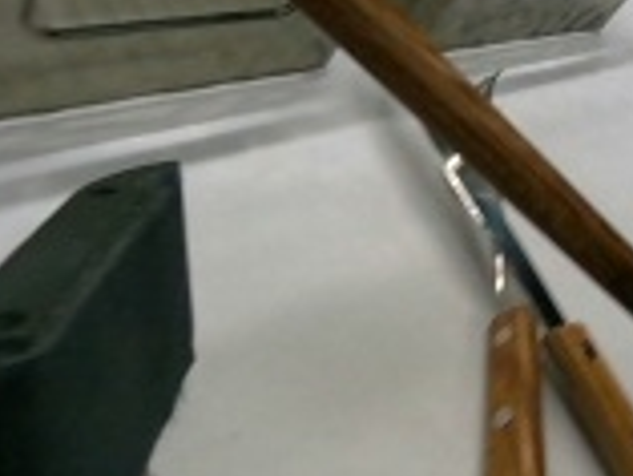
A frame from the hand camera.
> Check whether the distance from the camera to point [421, 135] exceeds 0.2 m. Write 1 for yes and 0 for no.
1
> Camera-to-point [219, 244] range?
Seen from the camera, point [219, 244] lies at a depth of 0.238 m.
> Who's closer to the camera, point [582, 102] or point [501, 357]?
In the comparison between point [582, 102] and point [501, 357], the closer to the camera is point [501, 357].
> Find the real distance, not the image one, between point [501, 357] and point [582, 102].
A string stretched from point [501, 357] to point [582, 102] would measure 0.161 m.
> Need depth of point [147, 147] from the camera.
Point [147, 147] is at a depth of 0.248 m.
